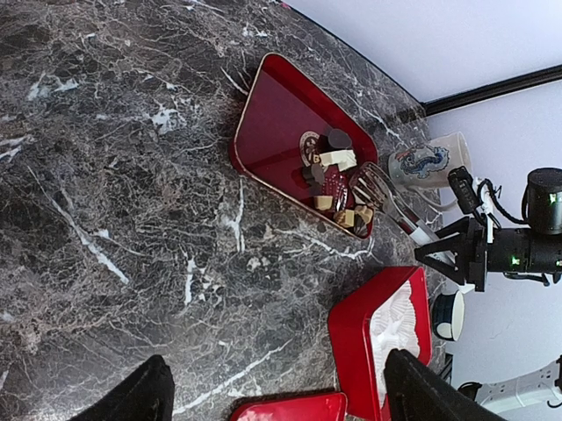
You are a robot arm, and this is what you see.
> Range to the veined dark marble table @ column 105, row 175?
roughly 20.7 centimetres
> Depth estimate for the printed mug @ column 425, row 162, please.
roughly 44.9 centimetres
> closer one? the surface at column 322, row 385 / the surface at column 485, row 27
the surface at column 322, row 385
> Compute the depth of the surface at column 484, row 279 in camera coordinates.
roughly 28.8 centimetres
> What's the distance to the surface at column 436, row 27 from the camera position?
roughly 44.8 centimetres
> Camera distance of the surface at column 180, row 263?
roughly 24.0 centimetres
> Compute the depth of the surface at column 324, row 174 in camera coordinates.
roughly 37.7 centimetres
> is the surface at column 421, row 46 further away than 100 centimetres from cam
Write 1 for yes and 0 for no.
0
